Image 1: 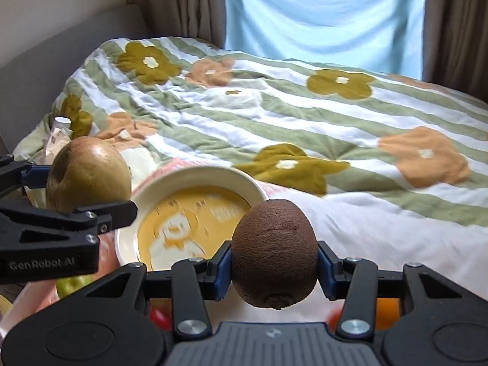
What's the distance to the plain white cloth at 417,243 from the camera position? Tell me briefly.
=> The plain white cloth at 417,243 sits about 31.5 cm away.
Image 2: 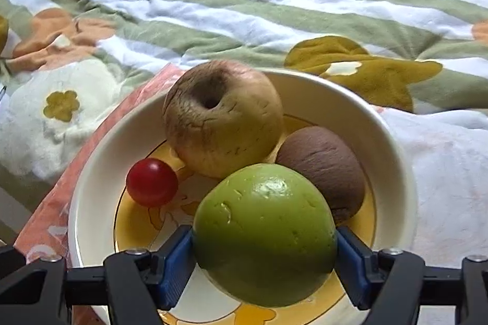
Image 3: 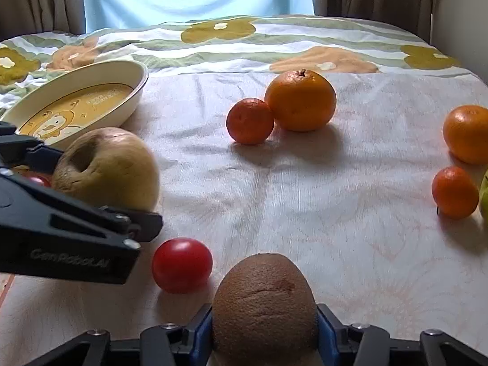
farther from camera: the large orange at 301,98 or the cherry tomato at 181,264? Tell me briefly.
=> The large orange is the more distant one.
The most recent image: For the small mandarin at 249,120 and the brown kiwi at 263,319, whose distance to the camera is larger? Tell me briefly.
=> The small mandarin is further away.
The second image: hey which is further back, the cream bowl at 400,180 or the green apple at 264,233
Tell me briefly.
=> The cream bowl is further.
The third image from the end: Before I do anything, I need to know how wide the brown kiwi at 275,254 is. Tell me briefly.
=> I'd put it at 3.9 cm.
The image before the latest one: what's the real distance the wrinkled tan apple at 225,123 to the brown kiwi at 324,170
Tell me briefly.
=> Approximately 5.9 cm.
